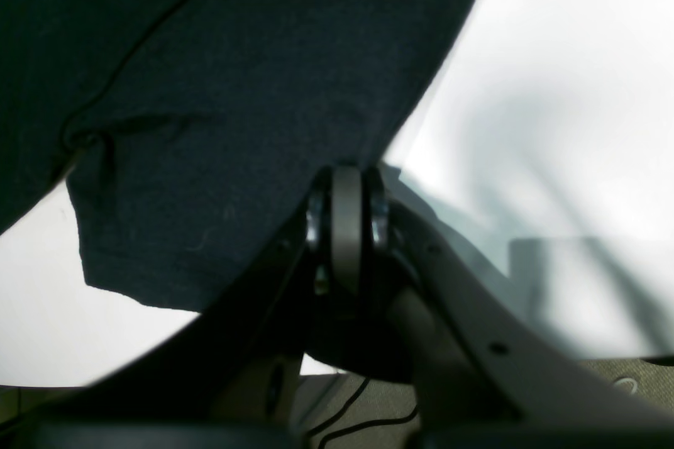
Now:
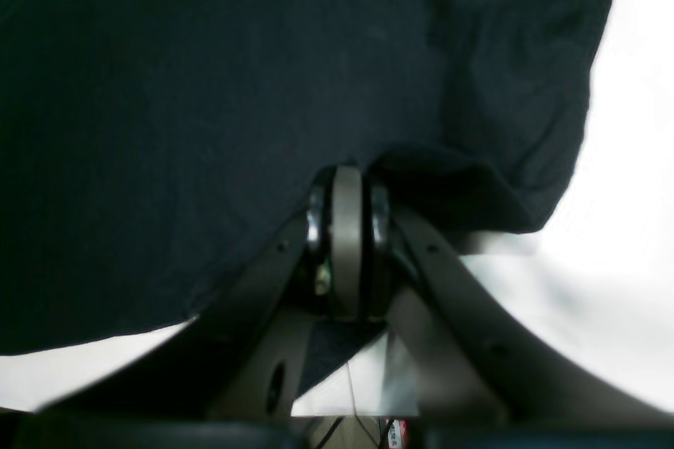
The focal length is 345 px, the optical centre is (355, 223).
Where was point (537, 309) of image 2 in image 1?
[612, 181]
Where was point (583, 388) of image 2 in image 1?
on the gripper
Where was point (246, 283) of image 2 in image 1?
on the gripper
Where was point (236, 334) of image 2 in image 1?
on the gripper
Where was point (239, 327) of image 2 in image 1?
on the gripper
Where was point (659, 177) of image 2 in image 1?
out of view
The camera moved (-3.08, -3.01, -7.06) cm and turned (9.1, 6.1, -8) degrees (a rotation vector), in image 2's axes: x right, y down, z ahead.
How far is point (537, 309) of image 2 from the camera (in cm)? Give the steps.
Same point in image 1: (612, 181)
Lens distortion: small
Without the rotation = (612, 181) rotated by (-9.1, -6.1, 8) degrees = (559, 268)
Disparity in y = 268 − 309 = -41 px
Pixels from centre = 268 − 223 = 45 px
Depth = (focal length × move down − pixels from centre × move ahead) / disparity = (345 × (-3.01) − 45 × (-7.06)) / (-41) = (-1038.45 − (-317.7)) / (-41) = -720.75 / (-41) = 17.6 cm
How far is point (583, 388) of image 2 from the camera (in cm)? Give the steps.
Same point in image 1: it moves with the camera, so can't triangulate
Depth ≈ 5.0 cm
